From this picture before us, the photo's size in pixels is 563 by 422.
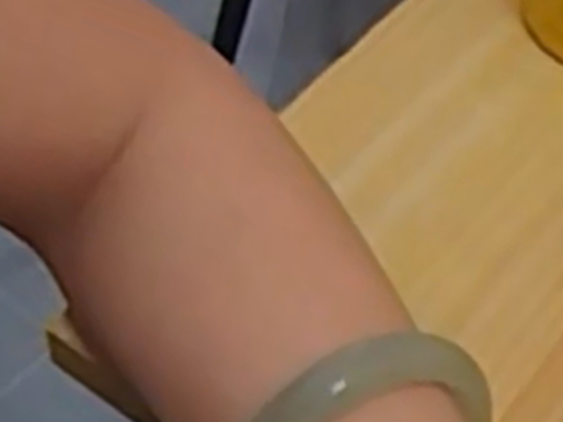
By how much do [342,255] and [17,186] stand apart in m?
0.08

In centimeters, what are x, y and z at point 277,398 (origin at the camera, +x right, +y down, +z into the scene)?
(-0.1, 4.0, 28.1)

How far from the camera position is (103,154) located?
30.4 cm

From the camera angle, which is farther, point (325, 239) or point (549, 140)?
point (549, 140)

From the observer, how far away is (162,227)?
0.984 ft

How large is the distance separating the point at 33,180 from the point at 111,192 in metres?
0.02

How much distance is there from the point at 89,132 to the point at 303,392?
7.7 centimetres

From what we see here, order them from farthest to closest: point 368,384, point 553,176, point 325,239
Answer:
1. point 553,176
2. point 325,239
3. point 368,384

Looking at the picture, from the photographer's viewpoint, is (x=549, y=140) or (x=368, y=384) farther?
(x=549, y=140)

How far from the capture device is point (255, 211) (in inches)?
12.14

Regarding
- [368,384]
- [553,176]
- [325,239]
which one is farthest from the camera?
[553,176]

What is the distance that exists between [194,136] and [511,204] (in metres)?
0.12

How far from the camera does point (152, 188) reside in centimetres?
30.3

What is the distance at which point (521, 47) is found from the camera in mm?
432

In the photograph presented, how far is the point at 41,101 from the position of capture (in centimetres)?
29.1

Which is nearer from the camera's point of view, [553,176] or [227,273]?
[227,273]

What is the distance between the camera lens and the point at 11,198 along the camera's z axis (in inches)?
12.45

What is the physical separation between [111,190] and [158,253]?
0.74 inches

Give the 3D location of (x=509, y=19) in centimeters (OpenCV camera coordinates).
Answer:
(7.5, -6.3, 43.7)

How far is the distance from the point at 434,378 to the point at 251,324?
4.1 cm

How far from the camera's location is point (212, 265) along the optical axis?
29.7 cm

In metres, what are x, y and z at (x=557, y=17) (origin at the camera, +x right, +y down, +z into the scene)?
(0.088, -0.062, 0.423)

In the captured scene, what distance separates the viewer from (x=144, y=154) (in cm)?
30.5
